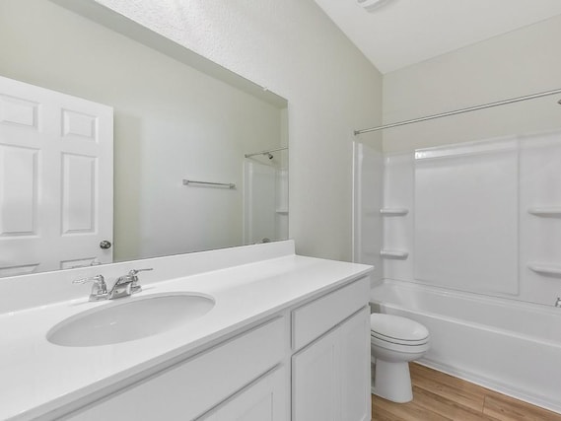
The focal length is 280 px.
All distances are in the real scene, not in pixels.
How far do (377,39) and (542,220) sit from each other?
6.29 ft

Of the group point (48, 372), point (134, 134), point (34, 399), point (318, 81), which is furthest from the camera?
point (318, 81)

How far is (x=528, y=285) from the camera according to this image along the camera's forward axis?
2074mm

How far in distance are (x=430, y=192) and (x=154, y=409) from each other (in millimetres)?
2643

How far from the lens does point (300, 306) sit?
0.94m

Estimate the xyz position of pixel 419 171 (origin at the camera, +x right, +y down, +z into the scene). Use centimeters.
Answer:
(132, -37, 259)

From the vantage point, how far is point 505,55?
2228 millimetres

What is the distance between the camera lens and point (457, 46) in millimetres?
2402

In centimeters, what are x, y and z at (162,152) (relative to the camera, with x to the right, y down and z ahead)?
(-48, -24, 113)

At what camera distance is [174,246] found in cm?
114

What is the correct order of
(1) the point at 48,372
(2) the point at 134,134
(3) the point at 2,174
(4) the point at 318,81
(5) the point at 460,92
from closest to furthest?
(1) the point at 48,372 → (3) the point at 2,174 → (2) the point at 134,134 → (4) the point at 318,81 → (5) the point at 460,92

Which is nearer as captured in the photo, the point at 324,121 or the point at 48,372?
the point at 48,372

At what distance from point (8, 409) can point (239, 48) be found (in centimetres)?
148

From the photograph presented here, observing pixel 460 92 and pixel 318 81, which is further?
pixel 460 92

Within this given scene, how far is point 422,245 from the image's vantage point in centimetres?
259

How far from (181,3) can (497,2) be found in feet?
7.05

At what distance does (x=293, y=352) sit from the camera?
2.99 feet

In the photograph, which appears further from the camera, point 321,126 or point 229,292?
point 321,126

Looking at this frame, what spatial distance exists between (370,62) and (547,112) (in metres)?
1.47

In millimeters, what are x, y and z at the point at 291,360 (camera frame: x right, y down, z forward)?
(36, 492, 905)

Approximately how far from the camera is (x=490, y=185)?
7.39ft

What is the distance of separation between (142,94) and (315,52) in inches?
51.0

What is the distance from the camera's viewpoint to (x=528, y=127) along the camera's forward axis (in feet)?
7.02
